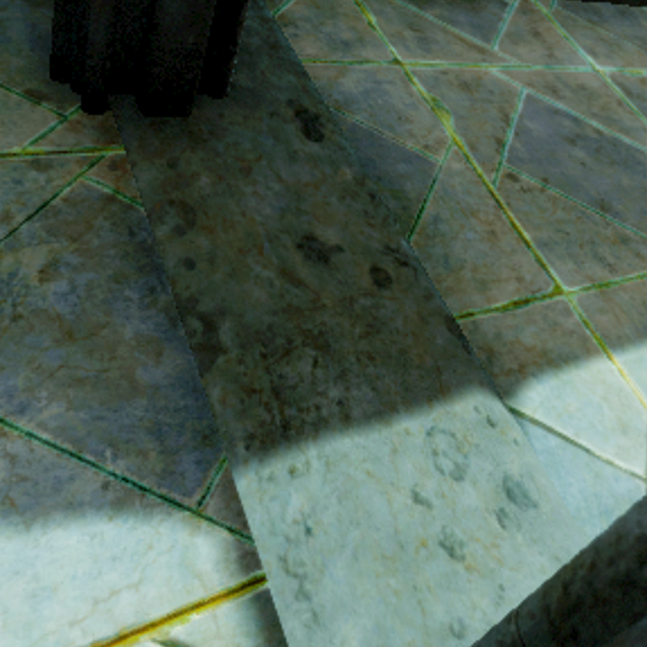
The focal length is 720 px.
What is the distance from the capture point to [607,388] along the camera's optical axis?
2.02 metres

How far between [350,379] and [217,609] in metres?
0.53

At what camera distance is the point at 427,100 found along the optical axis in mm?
2674

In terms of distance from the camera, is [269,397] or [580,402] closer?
[269,397]

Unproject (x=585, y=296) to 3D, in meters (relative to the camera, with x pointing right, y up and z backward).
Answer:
(0.83, 0.08, -2.23)

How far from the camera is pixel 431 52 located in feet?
9.56

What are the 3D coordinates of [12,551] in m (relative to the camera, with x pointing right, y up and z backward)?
(-0.52, -0.37, -1.45)

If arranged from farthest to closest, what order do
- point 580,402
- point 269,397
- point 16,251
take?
point 580,402
point 16,251
point 269,397

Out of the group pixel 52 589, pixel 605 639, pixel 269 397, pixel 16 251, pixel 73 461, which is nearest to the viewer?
pixel 605 639

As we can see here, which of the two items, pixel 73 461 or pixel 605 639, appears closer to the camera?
pixel 605 639

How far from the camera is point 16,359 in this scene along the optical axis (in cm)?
165

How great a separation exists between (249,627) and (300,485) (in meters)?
0.25

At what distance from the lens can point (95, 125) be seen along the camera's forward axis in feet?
6.93

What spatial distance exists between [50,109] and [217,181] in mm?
529

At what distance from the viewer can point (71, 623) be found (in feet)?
4.61

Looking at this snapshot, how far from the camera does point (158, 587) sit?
147cm

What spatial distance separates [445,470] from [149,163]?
1107mm

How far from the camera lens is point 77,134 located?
6.80 ft

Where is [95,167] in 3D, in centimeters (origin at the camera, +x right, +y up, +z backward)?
(-61, 43, -202)

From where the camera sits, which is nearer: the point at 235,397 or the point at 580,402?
the point at 235,397

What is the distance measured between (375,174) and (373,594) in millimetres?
1280

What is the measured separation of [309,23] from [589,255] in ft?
4.73

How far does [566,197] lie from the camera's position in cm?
253
